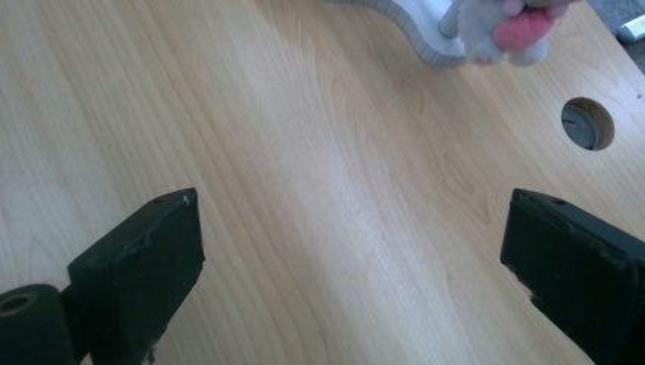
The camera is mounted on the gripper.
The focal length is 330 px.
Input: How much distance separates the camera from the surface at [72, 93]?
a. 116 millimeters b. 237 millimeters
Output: b
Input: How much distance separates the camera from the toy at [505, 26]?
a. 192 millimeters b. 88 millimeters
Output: a
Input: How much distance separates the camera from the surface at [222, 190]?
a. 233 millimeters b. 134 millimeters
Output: a
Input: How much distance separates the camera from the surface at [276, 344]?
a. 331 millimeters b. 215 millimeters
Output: b
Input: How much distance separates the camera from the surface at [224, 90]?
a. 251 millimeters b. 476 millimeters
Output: a
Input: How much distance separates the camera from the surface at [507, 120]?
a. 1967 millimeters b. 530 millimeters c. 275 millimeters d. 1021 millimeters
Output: c
